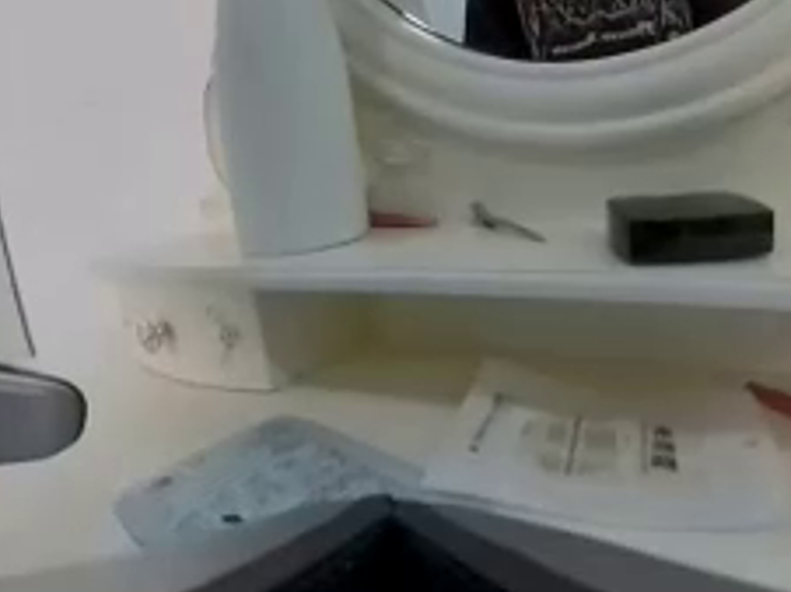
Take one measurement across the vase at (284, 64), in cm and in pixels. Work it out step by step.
Physical size ≈ 7.9 cm
Edges: (215, 74), (343, 57)
Size in pixels = √((343 - 215)² + (74 - 57)²) = 129 px
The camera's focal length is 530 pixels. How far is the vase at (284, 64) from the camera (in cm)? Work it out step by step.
Distance from the camera = focal length · physical size / size in pixels = 530 · 7.9 / 129 = 32.5 cm
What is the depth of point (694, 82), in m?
0.257
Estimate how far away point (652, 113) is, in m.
0.273
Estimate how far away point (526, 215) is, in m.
0.330
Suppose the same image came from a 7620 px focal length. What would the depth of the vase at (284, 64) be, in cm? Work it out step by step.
Distance from the camera = focal length · physical size / size in pixels = 7620 · 7.9 / 129 = 466.7 cm
